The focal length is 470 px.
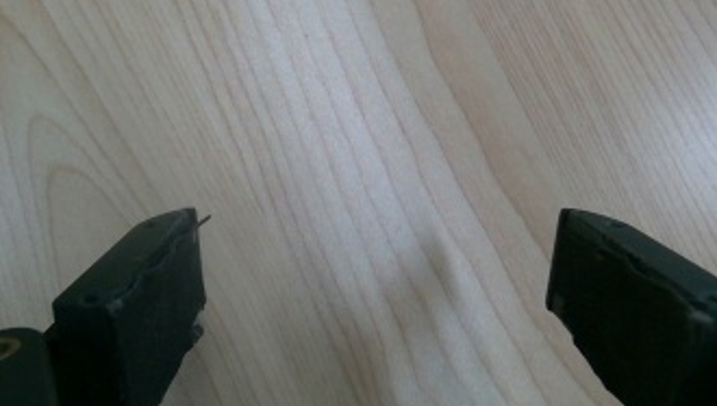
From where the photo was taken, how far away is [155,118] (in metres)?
0.129

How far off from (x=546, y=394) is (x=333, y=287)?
0.229 ft

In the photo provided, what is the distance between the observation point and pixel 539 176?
0.148 metres

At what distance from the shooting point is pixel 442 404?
0.133 meters

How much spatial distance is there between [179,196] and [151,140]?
0.018 metres

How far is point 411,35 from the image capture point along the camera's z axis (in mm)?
146

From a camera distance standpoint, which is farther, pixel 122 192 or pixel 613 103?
pixel 613 103

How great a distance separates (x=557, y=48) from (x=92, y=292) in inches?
5.90

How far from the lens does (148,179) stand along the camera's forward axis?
0.126 m

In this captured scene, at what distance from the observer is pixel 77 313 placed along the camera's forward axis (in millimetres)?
60

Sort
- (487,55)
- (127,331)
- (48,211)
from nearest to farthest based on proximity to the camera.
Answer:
(127,331)
(48,211)
(487,55)

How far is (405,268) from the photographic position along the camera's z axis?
0.446 feet

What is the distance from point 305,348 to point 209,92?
0.076 metres

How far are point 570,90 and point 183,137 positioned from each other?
12.0cm

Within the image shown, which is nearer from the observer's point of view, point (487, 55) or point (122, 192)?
point (122, 192)

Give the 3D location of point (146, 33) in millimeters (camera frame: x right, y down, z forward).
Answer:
(-60, -48, 131)

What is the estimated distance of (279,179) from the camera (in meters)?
0.133

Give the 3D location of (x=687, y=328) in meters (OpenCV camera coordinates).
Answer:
(0.044, 0.017, 0.064)

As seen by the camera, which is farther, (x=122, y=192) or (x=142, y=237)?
(x=122, y=192)

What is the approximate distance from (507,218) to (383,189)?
39mm

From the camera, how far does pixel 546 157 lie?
0.149 meters

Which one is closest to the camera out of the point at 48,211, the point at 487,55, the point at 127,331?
the point at 127,331

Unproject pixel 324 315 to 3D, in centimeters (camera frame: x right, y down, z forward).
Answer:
(-0.9, 3.1, 13.0)
